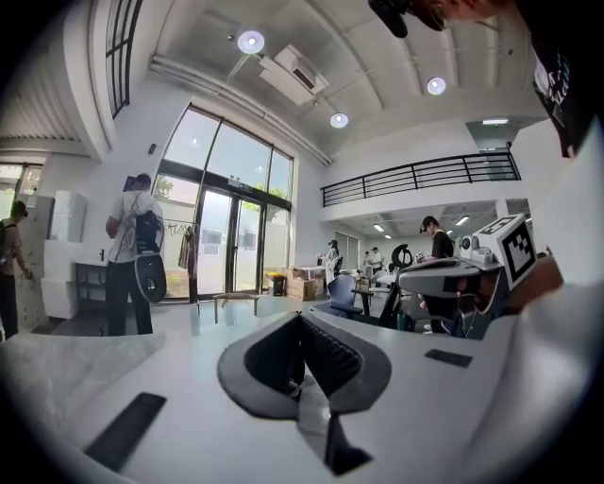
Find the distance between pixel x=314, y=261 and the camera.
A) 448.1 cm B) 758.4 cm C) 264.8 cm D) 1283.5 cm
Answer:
A) 448.1 cm
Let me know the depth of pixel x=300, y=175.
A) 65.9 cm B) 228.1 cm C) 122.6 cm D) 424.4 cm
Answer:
D) 424.4 cm
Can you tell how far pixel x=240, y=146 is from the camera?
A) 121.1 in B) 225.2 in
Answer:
A) 121.1 in
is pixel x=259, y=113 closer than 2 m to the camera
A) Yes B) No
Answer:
B) No
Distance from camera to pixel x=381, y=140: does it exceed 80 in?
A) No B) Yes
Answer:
B) Yes
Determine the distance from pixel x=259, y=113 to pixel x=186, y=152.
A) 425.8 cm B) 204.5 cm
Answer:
B) 204.5 cm
